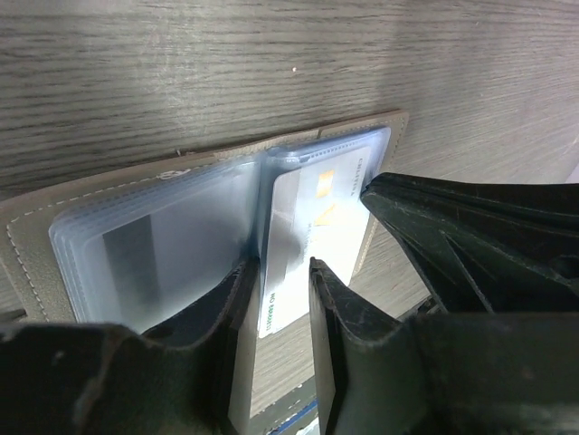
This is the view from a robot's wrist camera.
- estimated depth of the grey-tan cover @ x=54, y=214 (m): 0.091
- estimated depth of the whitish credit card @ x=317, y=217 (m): 0.145
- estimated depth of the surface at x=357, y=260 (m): 0.223
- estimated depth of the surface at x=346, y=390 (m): 0.063
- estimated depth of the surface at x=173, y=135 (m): 0.100
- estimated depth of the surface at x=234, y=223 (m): 0.123
